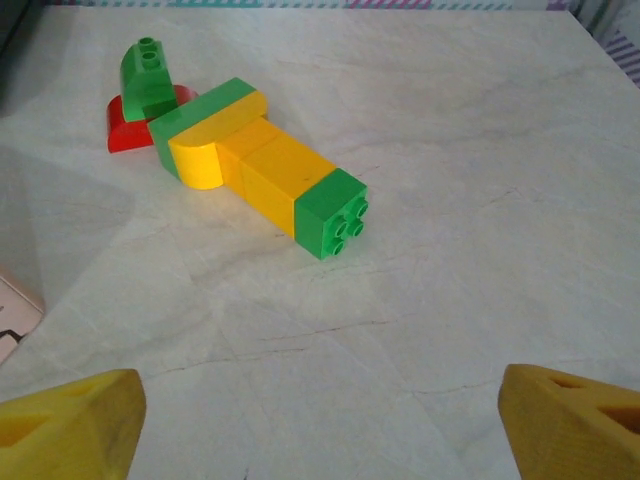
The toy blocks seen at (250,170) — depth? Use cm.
The toy blocks seen at (250,170) sits about 19.6 centimetres away.
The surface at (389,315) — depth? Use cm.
The surface at (389,315) sits about 18.5 centimetres away.
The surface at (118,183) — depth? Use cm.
The surface at (118,183) sits about 22.7 centimetres away.
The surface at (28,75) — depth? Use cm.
The surface at (28,75) sits about 28.6 centimetres away.
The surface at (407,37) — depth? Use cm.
The surface at (407,37) sits about 33.9 centimetres away.
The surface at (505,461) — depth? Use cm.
The surface at (505,461) sits about 15.1 centimetres away.
